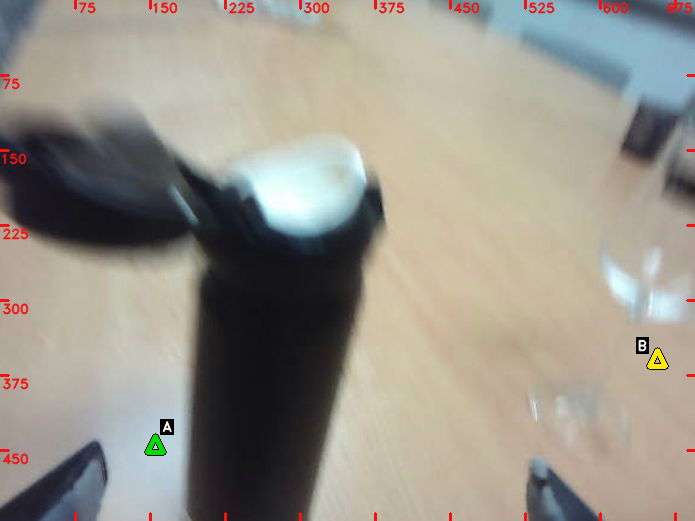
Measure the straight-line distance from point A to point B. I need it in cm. Estimated: 42.5 centimetres.
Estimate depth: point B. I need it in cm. The camera is 48.8 centimetres from point B.
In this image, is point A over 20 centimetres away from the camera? Yes.
